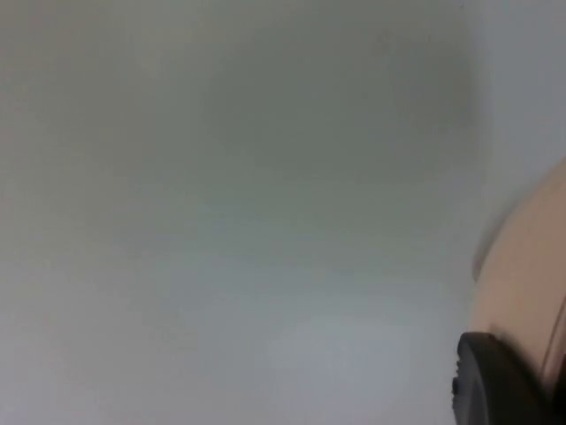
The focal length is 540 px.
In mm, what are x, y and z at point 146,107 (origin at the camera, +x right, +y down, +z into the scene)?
(-66, -54, 257)

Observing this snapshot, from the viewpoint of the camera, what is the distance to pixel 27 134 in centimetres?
24.9

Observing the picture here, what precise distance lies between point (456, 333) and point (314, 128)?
13.7cm

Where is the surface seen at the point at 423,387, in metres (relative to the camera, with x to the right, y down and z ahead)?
(0.075, 0.091, 0.301)

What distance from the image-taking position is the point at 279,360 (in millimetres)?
284

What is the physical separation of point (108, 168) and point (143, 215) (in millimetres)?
27

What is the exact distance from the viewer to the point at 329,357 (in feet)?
0.948

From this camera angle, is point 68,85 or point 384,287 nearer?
point 68,85

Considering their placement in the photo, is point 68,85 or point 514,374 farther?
point 68,85

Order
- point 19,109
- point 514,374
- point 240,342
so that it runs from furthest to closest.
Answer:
point 240,342, point 19,109, point 514,374

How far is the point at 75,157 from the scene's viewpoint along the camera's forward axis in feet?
0.835

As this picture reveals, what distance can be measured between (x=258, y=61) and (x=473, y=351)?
193mm

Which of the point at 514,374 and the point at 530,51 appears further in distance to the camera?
the point at 530,51

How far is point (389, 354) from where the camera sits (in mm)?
295

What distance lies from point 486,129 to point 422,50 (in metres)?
0.054

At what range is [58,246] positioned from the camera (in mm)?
258

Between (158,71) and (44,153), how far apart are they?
0.212 feet

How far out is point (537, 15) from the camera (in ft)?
0.931

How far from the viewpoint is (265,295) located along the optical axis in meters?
0.279

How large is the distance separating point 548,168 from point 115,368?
0.818 ft

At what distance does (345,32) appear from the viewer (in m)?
0.268

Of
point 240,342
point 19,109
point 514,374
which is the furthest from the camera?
point 240,342

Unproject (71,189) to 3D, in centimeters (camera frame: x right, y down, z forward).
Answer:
(-10.1, -1.5, 25.6)
